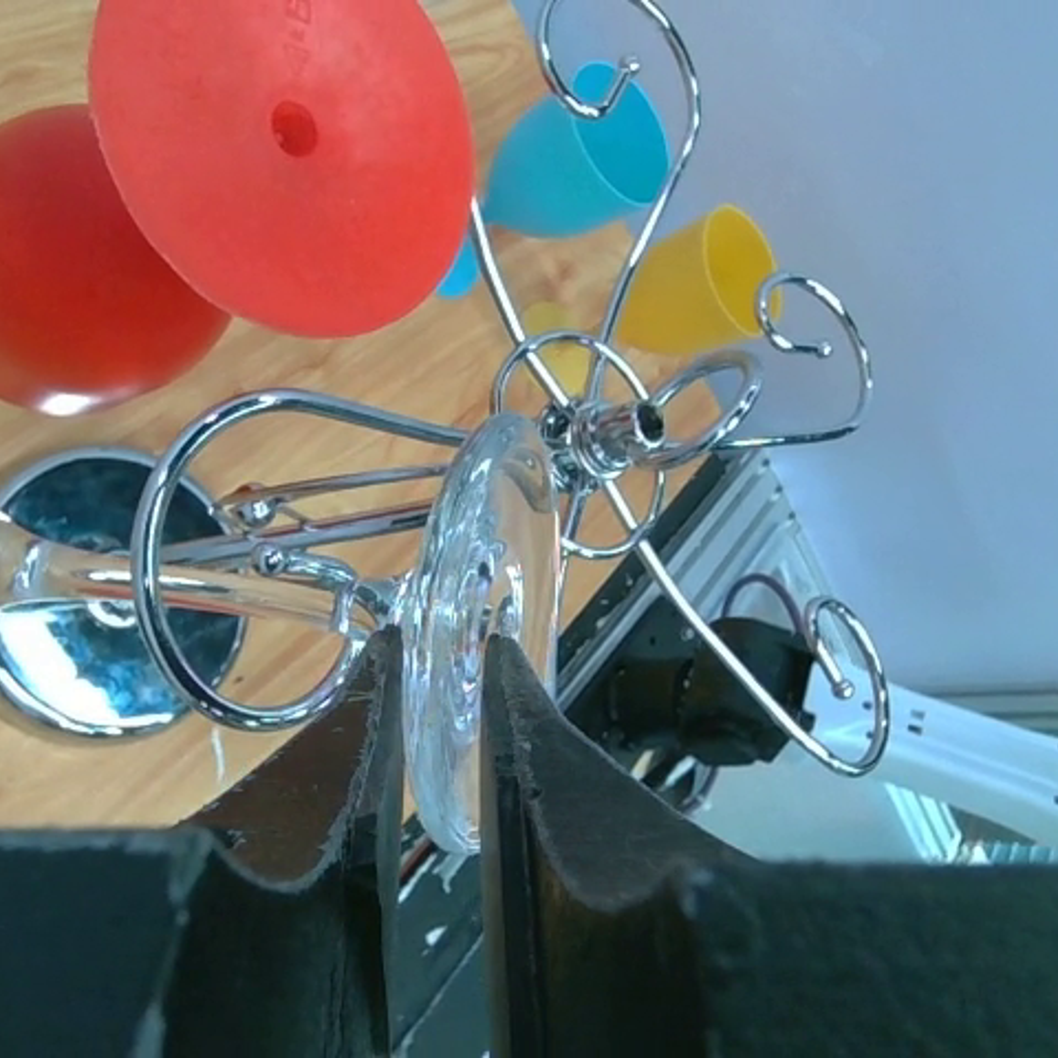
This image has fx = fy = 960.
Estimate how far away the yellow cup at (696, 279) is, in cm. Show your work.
Physical span ≈ 7.9 cm
Opposite edges: (639, 268), (758, 293)
Span in pixels = √((758 − 639)² + (293 − 268)²) = 122 px
Depth = focal length × physical span / span in pixels = 960 × 7.9 / 122 = 62.2 cm
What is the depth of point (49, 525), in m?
0.445
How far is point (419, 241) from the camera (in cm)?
18.3
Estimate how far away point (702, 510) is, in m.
0.817
